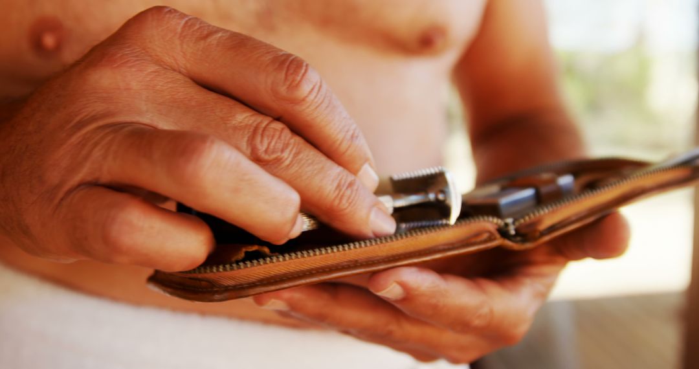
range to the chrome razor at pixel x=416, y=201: 10.7 inches
